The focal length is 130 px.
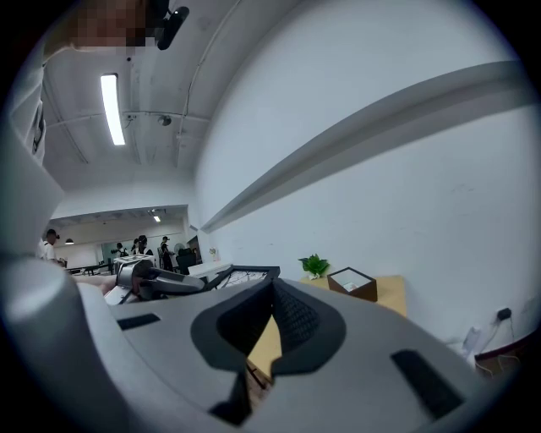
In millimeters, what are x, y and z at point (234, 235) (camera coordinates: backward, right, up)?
(-1758, -518, -267)

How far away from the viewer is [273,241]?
112.5 cm

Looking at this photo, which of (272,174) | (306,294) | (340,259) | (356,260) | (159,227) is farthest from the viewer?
(159,227)

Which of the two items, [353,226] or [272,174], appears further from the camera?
[272,174]

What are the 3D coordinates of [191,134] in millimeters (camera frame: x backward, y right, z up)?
(-2021, -1574, 1636)

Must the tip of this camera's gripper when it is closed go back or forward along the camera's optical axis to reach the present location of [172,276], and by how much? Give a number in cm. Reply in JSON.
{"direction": "forward", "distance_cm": 6.7}

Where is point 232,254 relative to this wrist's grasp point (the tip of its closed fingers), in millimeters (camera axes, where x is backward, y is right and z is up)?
(-1808, -608, -550)

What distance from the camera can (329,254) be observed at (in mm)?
734

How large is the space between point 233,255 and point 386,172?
77.61 inches

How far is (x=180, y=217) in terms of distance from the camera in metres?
4.82

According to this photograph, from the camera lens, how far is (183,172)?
3010 mm

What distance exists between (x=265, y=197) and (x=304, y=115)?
2.397 feet

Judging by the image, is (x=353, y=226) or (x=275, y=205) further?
(x=275, y=205)

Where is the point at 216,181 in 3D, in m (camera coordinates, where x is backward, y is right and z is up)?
(-1.666, -0.757, 0.493)

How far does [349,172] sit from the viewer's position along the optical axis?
0.60 meters

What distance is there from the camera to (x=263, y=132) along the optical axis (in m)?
0.84

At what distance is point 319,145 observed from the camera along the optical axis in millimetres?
637

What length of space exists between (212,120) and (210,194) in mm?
1310

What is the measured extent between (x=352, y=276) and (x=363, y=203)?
1.203ft

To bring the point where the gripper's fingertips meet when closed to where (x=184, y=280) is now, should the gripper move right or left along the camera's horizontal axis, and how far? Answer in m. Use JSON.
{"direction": "left", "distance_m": 0.138}

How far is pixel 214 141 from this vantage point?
170.2 cm

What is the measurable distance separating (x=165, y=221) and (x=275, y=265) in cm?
546.1

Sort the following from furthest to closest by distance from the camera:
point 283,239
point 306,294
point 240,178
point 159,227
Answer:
point 159,227 → point 240,178 → point 283,239 → point 306,294

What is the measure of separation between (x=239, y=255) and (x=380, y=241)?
159.8cm

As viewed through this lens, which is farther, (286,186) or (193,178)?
(193,178)

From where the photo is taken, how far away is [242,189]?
1143mm

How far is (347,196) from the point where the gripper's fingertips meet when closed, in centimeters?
68.5
